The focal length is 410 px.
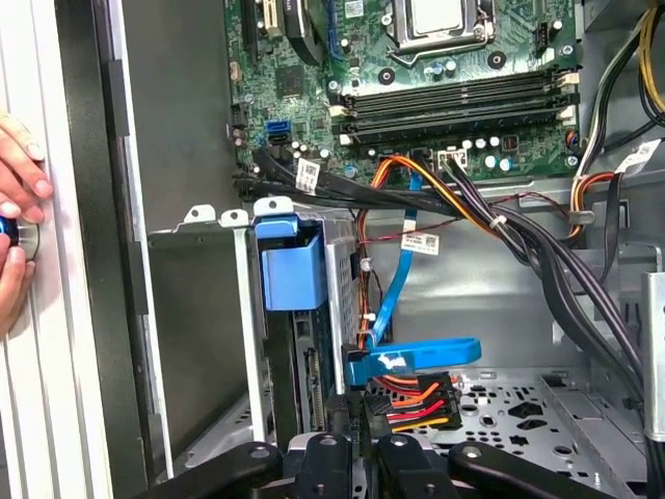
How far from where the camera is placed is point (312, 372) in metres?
0.18

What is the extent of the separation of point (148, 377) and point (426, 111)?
0.787 feet

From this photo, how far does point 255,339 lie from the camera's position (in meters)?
0.18

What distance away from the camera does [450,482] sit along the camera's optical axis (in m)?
0.09

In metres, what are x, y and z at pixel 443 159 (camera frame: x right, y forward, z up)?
(0.074, 0.270, 0.063)

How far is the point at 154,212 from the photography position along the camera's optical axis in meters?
0.22

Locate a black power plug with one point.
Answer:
[415,399]

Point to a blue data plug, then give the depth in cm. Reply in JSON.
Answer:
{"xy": [410, 357], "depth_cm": 17.9}

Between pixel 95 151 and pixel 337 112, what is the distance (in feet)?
0.54

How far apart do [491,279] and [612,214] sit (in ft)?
0.35

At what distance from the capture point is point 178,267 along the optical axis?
0.786 ft

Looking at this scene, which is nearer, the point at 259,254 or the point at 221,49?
the point at 259,254

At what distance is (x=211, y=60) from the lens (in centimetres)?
29.6

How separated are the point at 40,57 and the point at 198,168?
0.25 metres

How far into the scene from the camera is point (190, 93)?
26.4 centimetres

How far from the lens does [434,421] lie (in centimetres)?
17.5

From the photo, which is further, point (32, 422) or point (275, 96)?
point (32, 422)

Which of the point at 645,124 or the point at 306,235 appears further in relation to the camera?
the point at 645,124

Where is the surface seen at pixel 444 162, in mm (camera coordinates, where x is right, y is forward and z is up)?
(74, 268, 60)
